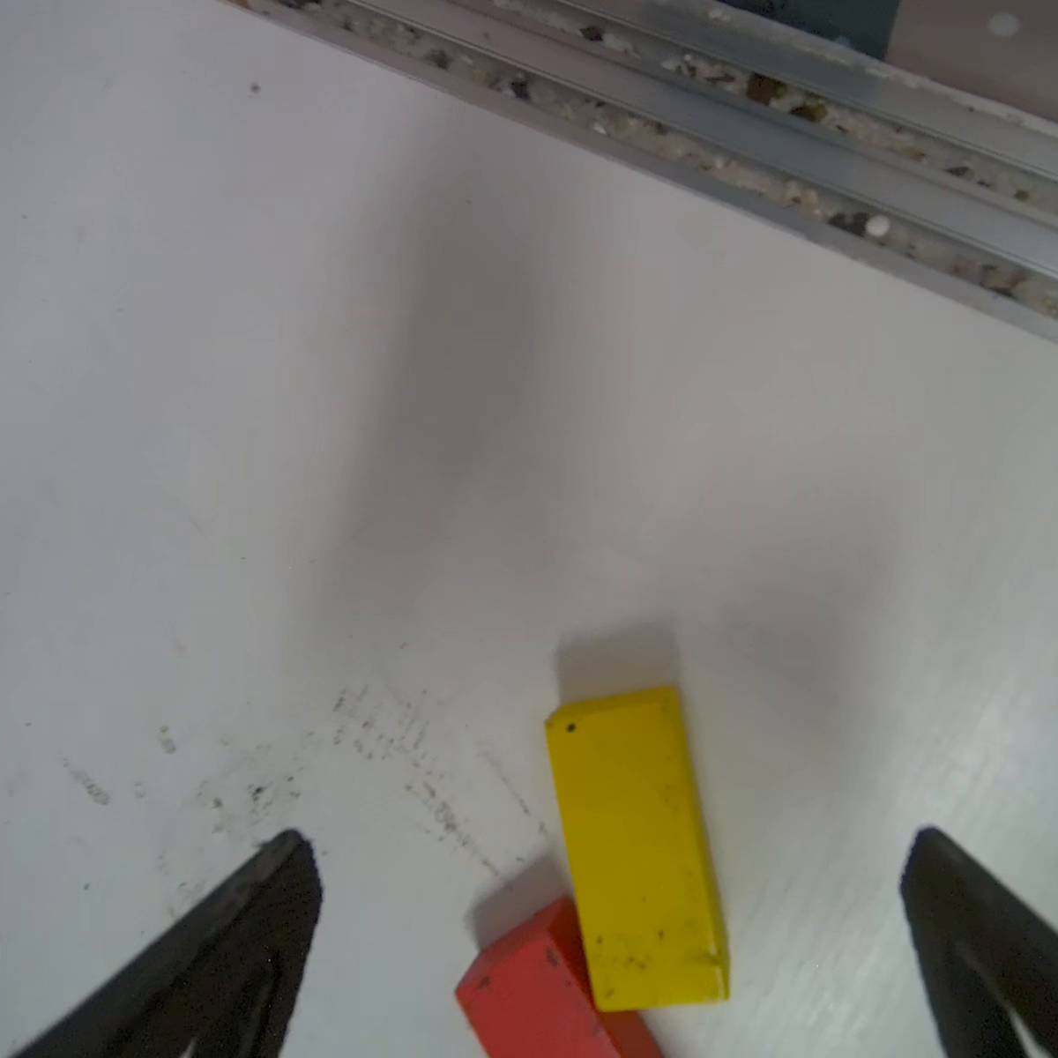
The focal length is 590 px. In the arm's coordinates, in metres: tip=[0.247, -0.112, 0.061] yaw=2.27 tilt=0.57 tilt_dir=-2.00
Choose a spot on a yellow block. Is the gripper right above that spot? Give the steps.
Yellow block: at (632, 843)
Going straight down, the gripper lands at: (656, 777)
Offset right in the image ≈ -0.005 m
Offset up in the image ≈ -0.014 m
Image right, in the arm's axes = (cos(yaw), sin(yaw)) = (cos(2.27), sin(2.27)) = (-0.644, 0.765)
Image up, in the arm's axes = (-sin(yaw), cos(yaw)) = (-0.765, -0.644)
Move = offset right × image right + offset up × image up = -0.005 × (-0.644, 0.765) + (-0.014) × (-0.765, -0.644) = (0.014, 0.005) m
Goal = tip + move = (0.247, -0.112) + (0.014, 0.005) = (0.261, -0.107) m
Distance to move = √(0.014² + 0.005²) = 0.015 m
Lined up (within 0.02 m)? 0.015 < 0.02, so yes
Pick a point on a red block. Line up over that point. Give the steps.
Red block: at (536, 994)
Going straight down, the gripper lands at: (656, 777)
Offset right in the image ≈ -0.027 m
Offset up in the image ≈ -0.048 m
Image right, in the arm's axes = (cos(yaw), sin(yaw)) = (cos(2.27), sin(2.27)) = (-0.644, 0.765)
Image up, in the arm's axes = (-sin(yaw), cos(yaw)) = (-0.765, -0.644)
Move = offset right × image right + offset up × image up = -0.027 × (-0.644, 0.765) + (-0.048) × (-0.765, -0.644) = (0.054, 0.010) m
Goal = tip + move = (0.247, -0.112) + (0.054, 0.010) = (0.301, -0.102) m
Distance to move = √(0.054² + 0.010²) = 0.055 m
Lined up already (within 0.02 m)? 0.055 ≥ 0.02, so no
